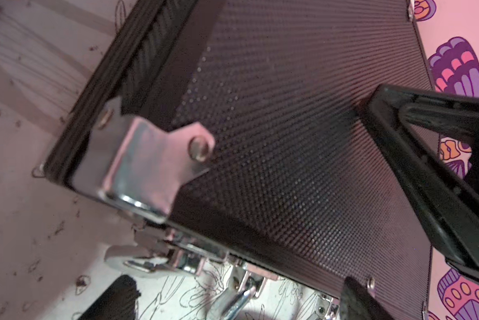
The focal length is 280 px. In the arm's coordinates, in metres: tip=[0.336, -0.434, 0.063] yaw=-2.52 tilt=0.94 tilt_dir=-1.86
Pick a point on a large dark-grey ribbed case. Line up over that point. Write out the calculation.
Large dark-grey ribbed case: at (266, 32)
Going straight down, the gripper lands at: (164, 256)
Error right in the image: about -0.003 m
Error up in the image: about 0.081 m
Image right, in the arm's axes = (cos(yaw), sin(yaw)) = (cos(-2.52), sin(-2.52)) = (-0.813, -0.582)
Image up, in the arm's axes = (-sin(yaw), cos(yaw)) = (0.582, -0.813)
Move = error right * image right + error up * image up = -0.003 * (-0.813, -0.582) + 0.081 * (0.582, -0.813) = (0.050, -0.064) m
Target = tip + move = (0.336, -0.434) + (0.050, -0.064) = (0.386, -0.498) m
Length of the move = sqrt(0.050^2 + (-0.064)^2) = 0.081 m
Lined up already (within 0.02 m)? 0.081 >= 0.02, so no
